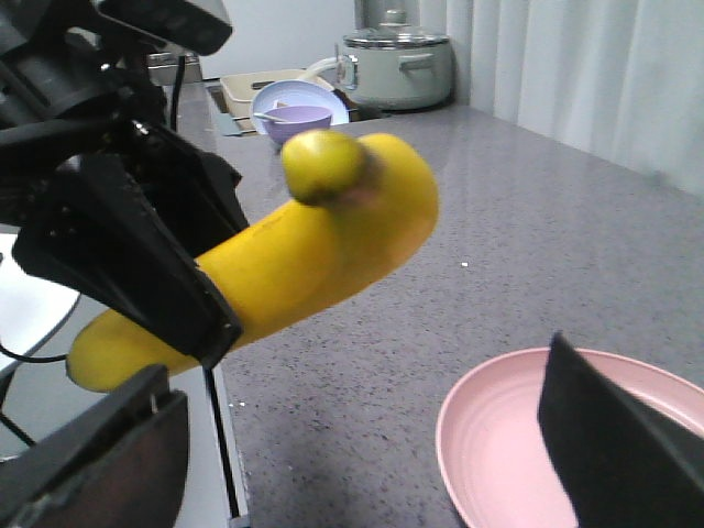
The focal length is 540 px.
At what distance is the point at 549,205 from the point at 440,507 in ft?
1.503

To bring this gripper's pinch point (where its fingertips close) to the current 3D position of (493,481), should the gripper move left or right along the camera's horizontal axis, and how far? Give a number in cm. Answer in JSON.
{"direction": "right", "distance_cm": 8.5}

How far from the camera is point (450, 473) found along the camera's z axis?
32.2 cm

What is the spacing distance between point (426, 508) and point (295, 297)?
0.686ft

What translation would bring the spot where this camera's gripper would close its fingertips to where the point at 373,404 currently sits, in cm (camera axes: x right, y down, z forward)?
(1.5, 8.1, 28.3)

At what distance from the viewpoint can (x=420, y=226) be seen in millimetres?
151

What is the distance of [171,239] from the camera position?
0.192m

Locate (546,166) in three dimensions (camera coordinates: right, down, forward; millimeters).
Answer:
(288, -124, 795)

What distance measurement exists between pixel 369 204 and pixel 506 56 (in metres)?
1.000

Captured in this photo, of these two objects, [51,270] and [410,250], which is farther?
[51,270]

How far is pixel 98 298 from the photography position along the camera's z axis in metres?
0.191

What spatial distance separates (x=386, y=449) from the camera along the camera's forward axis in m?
0.364

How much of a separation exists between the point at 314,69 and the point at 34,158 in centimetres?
137.4

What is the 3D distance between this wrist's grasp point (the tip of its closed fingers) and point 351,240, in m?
0.053

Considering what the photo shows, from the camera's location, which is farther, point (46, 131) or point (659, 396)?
point (659, 396)

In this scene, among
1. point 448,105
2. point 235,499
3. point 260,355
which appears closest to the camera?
point 235,499

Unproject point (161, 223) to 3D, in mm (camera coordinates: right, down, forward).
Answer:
(-67, -10, 194)

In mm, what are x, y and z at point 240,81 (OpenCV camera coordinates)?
(-315, -492, 1580)

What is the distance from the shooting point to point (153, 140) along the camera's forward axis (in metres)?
0.224

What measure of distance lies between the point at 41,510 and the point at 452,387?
14.48 inches

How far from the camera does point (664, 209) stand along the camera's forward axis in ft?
2.130

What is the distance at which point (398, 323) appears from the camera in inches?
19.02

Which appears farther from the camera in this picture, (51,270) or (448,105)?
(448,105)

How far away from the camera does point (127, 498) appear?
0.299 ft

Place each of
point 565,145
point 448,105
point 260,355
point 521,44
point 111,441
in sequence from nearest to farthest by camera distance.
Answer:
point 111,441
point 260,355
point 565,145
point 521,44
point 448,105

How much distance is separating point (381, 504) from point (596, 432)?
0.877ft

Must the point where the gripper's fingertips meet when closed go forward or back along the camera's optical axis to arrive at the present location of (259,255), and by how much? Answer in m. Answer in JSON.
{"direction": "forward", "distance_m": 0.063}
